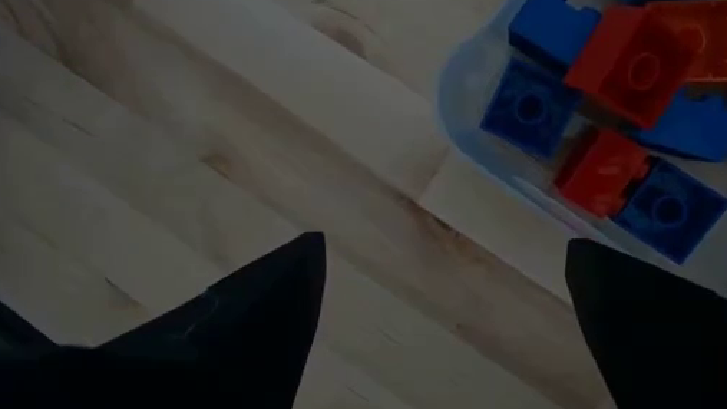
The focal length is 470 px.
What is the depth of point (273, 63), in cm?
23.9
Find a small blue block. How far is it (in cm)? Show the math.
Location: (676, 208)
Edges: (636, 188), (704, 233)
Size in the image = √((704 − 636)² + (233 − 188)²) = 82 px
Physical size ≈ 3.3 cm
Distance = focal length × physical size ÷ size in the image = 470 × 3.3 ÷ 82 = 18.9 cm
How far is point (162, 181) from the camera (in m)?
0.256
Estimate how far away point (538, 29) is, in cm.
18.0
